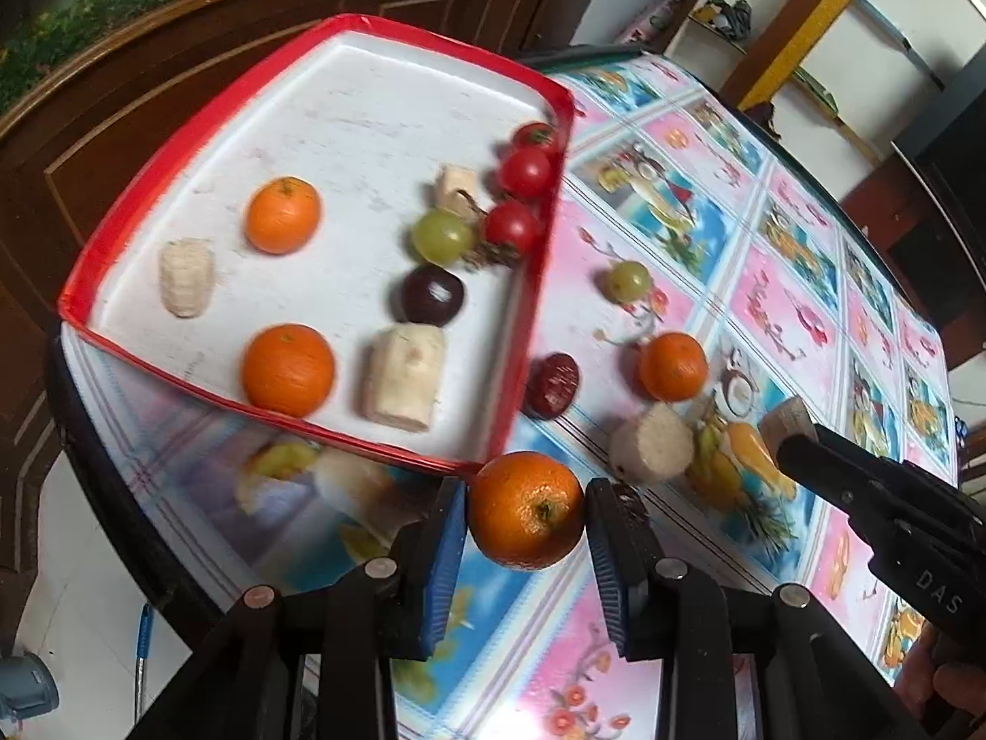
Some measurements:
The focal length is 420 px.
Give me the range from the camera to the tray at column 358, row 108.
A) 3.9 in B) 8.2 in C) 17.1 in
B) 8.2 in

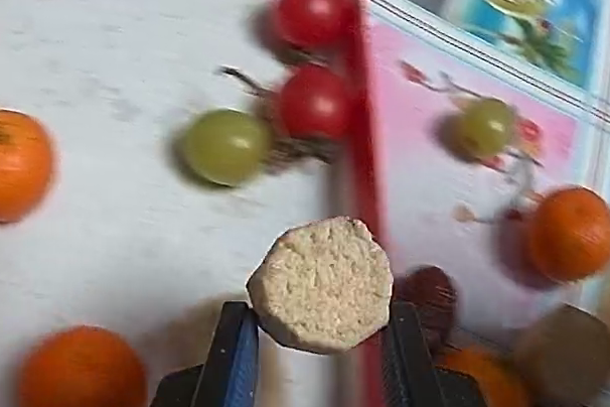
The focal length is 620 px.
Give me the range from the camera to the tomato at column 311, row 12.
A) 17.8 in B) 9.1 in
B) 9.1 in

